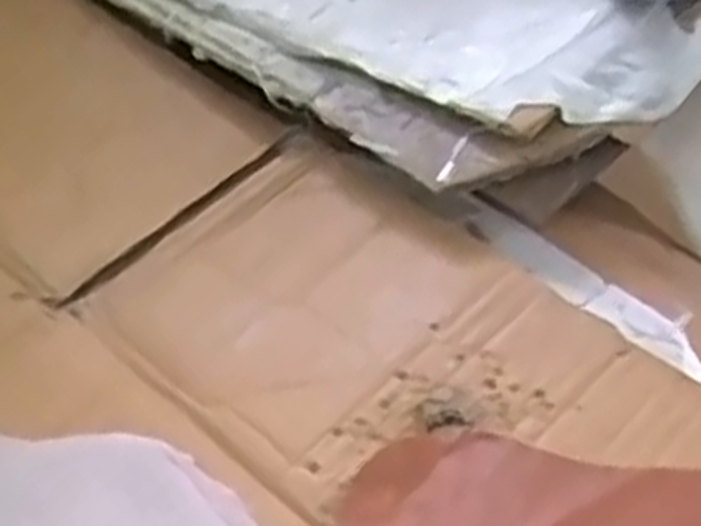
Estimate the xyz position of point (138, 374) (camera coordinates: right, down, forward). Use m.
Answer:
(-0.145, 0.077, 0.831)

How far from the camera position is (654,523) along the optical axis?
67.5 cm

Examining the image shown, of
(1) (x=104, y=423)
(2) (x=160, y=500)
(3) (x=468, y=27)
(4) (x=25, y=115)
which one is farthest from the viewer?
(4) (x=25, y=115)

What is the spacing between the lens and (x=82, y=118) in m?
1.005

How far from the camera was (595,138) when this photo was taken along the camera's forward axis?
0.823 metres

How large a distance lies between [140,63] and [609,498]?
1.856 ft

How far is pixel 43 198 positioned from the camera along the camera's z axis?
950 mm

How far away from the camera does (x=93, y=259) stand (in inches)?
35.38

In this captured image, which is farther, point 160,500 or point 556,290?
point 556,290

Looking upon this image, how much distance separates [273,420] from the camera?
77.3cm

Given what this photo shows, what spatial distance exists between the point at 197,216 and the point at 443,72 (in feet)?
0.711

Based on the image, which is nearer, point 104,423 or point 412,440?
point 412,440

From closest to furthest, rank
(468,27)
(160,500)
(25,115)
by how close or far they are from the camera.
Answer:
(160,500), (468,27), (25,115)

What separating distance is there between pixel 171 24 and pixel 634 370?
496 millimetres

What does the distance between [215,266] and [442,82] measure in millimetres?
215

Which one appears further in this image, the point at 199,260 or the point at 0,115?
the point at 0,115

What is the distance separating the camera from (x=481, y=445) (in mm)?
739

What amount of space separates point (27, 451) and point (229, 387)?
0.448 feet

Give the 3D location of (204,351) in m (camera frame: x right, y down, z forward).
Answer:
(-0.100, 0.061, 0.830)

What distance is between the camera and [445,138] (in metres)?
0.842

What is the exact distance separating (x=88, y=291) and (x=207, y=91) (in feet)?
0.683

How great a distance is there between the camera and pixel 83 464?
71.3 centimetres

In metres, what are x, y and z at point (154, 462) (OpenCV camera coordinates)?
(-0.115, 0.118, 0.717)
